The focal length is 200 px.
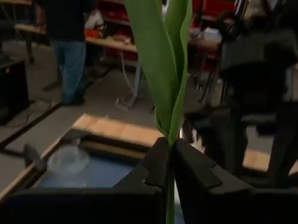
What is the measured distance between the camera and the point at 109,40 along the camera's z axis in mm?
2610

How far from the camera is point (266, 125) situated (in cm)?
20.2

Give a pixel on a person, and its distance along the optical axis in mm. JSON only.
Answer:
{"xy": [70, 43], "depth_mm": 2007}

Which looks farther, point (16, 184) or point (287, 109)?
point (16, 184)

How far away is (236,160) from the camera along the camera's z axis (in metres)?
0.205

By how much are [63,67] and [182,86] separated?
7.786 feet

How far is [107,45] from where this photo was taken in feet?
7.880

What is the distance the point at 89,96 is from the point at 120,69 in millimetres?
1175

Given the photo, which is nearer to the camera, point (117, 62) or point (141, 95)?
point (141, 95)

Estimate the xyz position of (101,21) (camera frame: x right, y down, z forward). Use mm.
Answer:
(-685, -1307, 2928)

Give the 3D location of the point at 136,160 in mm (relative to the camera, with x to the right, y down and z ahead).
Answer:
(-31, 117, 488)

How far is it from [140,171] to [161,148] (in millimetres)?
22

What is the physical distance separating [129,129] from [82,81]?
2.061 m

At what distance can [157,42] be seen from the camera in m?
0.094

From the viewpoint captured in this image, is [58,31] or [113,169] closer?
[113,169]

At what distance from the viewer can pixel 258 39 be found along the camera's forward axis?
0.191m

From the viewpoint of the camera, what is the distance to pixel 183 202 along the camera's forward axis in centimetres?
8.7

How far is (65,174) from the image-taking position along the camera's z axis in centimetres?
34.2
